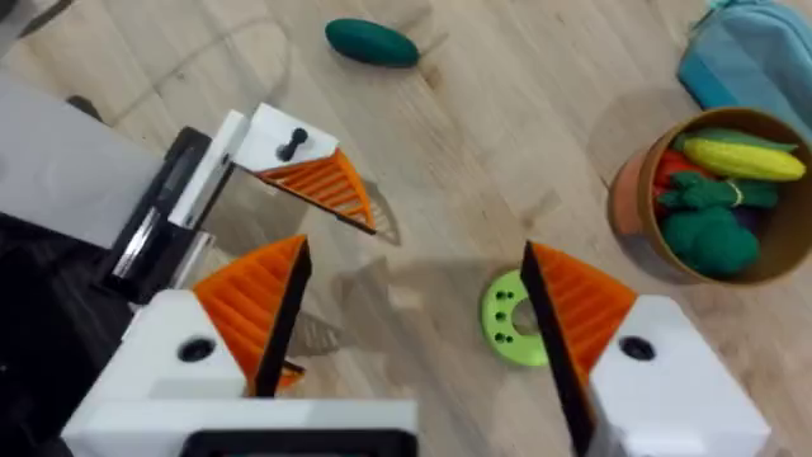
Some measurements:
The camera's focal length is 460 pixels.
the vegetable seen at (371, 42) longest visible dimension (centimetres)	9
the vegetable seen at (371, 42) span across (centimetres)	4
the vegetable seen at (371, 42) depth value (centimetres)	43
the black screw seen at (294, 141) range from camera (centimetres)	27
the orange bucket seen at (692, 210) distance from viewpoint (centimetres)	37
